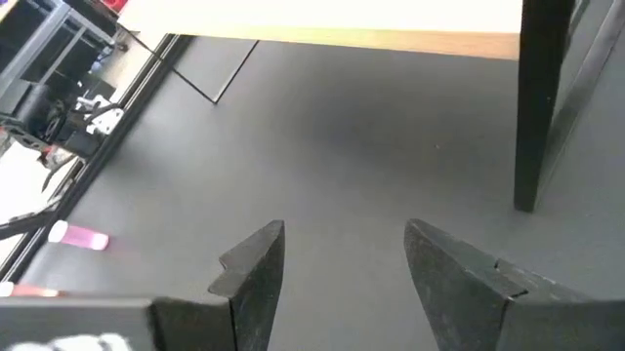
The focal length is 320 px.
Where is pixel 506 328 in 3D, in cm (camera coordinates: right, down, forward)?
(3.5, 2.8, 5.8)

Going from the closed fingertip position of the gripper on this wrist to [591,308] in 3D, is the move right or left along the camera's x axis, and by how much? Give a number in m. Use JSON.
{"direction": "right", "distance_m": 0.026}

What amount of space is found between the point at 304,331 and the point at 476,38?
22.2 centimetres

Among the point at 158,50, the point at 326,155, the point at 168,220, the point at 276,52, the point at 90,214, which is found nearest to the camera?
the point at 326,155

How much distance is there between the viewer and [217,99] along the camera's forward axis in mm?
451

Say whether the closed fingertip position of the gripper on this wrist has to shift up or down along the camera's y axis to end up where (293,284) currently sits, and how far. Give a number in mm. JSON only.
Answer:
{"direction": "down", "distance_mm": 70}

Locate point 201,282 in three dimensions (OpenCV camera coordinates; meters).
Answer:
(-0.022, 0.021, 0.063)

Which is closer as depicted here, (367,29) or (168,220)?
(367,29)

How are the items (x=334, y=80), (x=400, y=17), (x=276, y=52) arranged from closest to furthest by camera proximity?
(x=400, y=17) < (x=334, y=80) < (x=276, y=52)

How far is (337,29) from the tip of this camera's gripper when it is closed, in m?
0.09

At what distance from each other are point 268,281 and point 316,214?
199 mm

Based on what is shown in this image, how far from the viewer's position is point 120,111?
1.886ft

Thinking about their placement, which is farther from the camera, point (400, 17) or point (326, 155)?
point (326, 155)

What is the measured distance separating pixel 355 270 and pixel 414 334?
59 millimetres

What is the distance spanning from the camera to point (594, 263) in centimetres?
17.0

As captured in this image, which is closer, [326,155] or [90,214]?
[326,155]

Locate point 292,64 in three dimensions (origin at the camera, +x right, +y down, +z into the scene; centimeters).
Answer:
(-2.7, -14.1, 39.6)

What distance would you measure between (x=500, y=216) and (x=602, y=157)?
0.07 m

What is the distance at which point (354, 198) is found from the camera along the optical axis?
26.7 centimetres

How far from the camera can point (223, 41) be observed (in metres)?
0.53

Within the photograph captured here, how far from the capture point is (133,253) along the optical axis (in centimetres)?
40.2

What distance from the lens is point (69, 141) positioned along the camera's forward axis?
52.9cm

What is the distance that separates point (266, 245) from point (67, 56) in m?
4.28

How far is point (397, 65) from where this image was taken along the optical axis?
0.999 ft

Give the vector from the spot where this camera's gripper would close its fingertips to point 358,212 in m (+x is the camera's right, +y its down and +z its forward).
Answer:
(0.026, 0.010, 0.150)

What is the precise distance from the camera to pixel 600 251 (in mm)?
171

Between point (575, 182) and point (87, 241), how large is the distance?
53.2 cm
